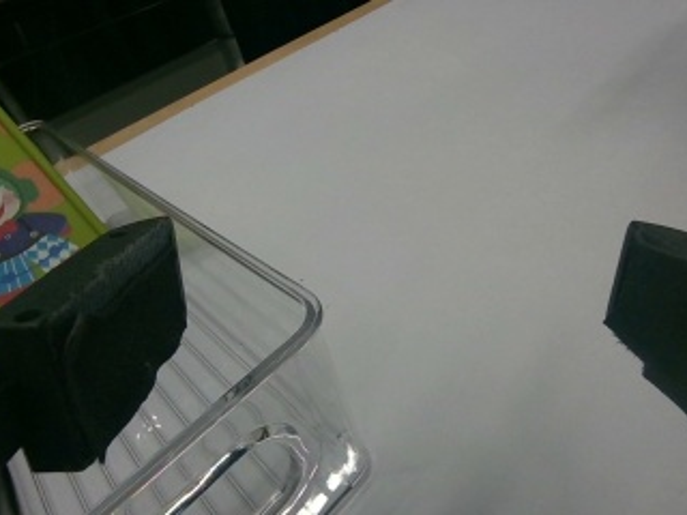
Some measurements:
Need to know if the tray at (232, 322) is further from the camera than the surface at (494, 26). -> No.
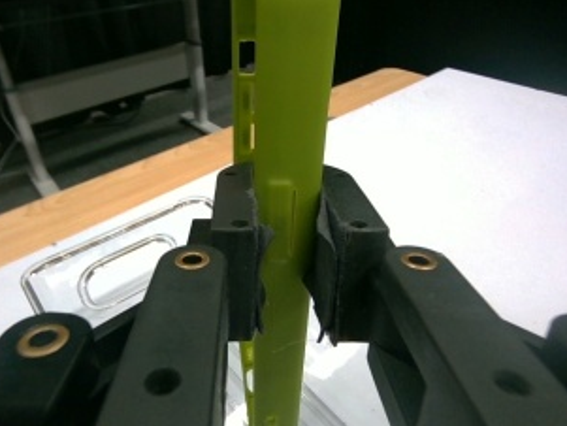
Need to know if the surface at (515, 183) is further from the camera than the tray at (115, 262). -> Yes.
